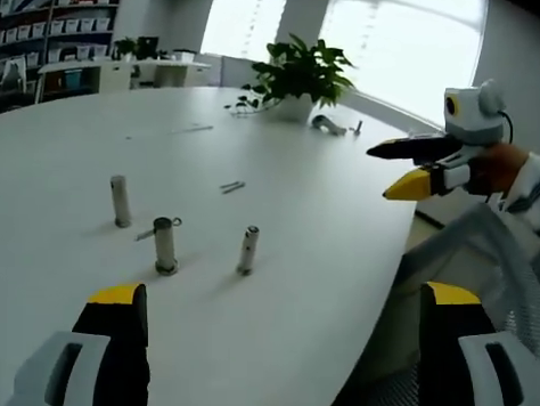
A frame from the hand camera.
Input: Depth to pixel (141, 111), please. Report lengths in mm. Number only.
Output: 663
Input: Verify: pixel (234, 368) has smaller depth from the camera than pixel (141, 45). Reply YES or NO.
Output: YES.
Input: Is it the case that pixel (227, 31) lies farther from the camera than the pins seen at (166, 246)? Reply YES or NO.
Output: YES.
Input: Which is more close to camera, pixel (153, 311) or pixel (264, 316)?
Output: pixel (153, 311)
Input: At what distance from the camera does pixel (105, 131) appear (mm)? Number only.
Output: 486
Input: How distant is pixel (264, 316) from the pins seen at (166, 246) (mm)? Number only.
Output: 120
